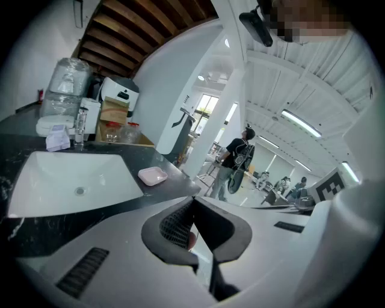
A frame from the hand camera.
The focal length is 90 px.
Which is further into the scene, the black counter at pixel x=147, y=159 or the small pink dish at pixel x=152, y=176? the black counter
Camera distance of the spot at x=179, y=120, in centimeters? 105.3 centimeters
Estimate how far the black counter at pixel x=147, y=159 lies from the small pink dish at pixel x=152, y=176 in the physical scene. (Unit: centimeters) 17.4 centimeters
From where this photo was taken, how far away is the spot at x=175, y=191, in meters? 0.403 meters
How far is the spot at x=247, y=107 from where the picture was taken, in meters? 2.605 meters
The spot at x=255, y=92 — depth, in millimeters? 1971 millimeters
